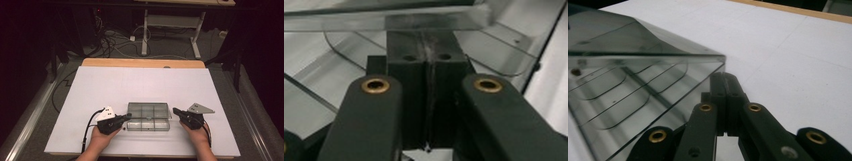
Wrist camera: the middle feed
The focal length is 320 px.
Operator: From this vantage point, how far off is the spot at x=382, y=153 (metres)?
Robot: 0.06m.
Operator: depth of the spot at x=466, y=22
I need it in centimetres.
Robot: 8cm.
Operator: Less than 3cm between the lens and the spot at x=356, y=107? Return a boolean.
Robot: False
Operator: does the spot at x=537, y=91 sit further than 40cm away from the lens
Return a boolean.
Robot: False
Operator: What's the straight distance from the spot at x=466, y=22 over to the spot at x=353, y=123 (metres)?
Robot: 0.04m.
